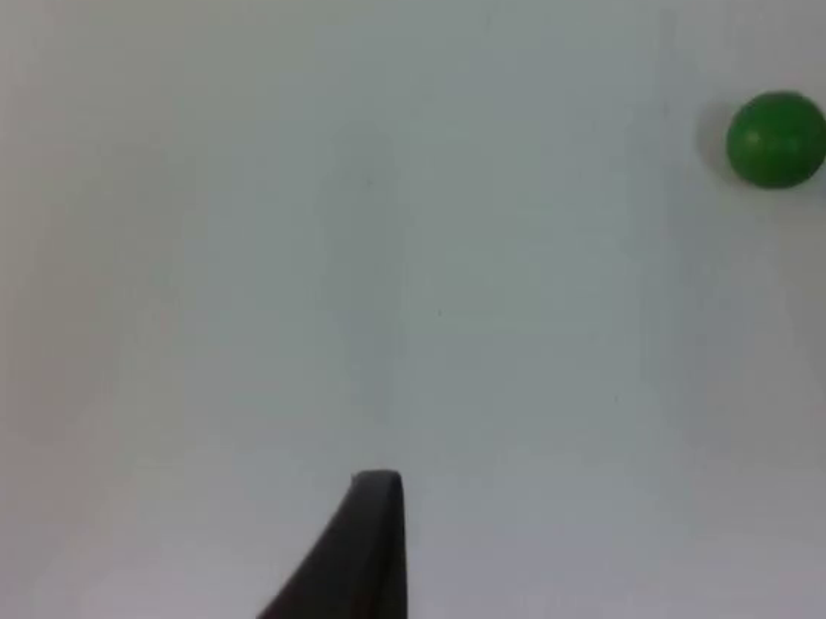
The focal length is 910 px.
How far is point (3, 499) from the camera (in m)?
0.384
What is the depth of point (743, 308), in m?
0.423
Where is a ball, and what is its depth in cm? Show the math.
Location: (777, 138)
Endpoints: (773, 92), (782, 188)
Span in pixels = √((782 - 773)² + (188 - 92)²) = 96 px
Actual span ≈ 4.4 cm
Depth = focal length × actual span / span in pixels = 910 × 4.4 / 96 = 41.7 cm
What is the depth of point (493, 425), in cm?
40.2
